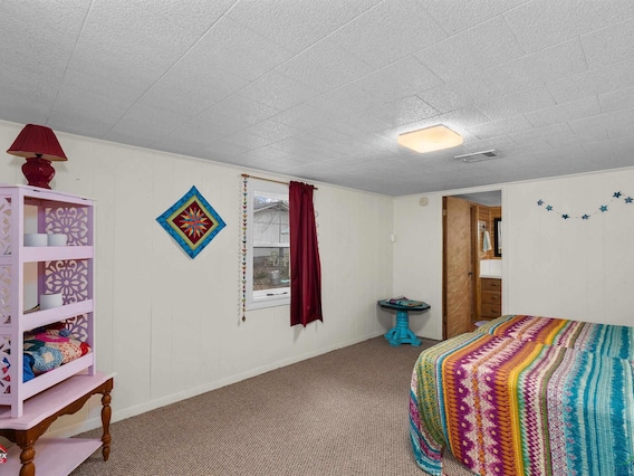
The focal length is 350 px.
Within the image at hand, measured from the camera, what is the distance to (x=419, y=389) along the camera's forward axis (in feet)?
7.64

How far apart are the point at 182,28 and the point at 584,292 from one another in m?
4.70

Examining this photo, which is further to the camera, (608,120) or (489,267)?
(489,267)

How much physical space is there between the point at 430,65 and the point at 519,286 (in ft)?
12.4

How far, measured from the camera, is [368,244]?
5.41 metres

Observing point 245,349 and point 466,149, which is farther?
point 245,349

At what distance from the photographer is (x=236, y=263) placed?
3.71 meters

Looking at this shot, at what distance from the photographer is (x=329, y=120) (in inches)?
92.7

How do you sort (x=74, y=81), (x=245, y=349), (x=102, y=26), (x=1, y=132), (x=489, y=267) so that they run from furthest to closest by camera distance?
1. (x=489, y=267)
2. (x=245, y=349)
3. (x=1, y=132)
4. (x=74, y=81)
5. (x=102, y=26)

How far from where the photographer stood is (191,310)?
333 cm

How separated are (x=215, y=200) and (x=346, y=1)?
8.62 ft

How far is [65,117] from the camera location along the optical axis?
2289 millimetres

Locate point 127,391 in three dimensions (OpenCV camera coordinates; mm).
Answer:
(-1618, 1310, 2911)

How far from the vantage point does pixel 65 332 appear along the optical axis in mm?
2224

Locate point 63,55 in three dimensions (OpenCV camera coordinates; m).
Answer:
(-1.15, -0.83, 1.54)

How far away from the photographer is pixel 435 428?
7.45 feet

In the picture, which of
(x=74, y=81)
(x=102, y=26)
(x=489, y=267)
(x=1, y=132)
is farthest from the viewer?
(x=489, y=267)

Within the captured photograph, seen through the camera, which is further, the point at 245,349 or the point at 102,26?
the point at 245,349

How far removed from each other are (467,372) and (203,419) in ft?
6.98

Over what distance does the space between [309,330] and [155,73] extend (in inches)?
139

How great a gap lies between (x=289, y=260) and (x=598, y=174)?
3642 millimetres

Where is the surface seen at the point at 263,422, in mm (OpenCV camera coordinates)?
(-439, 1518, 2831)

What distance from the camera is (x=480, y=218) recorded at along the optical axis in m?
6.47
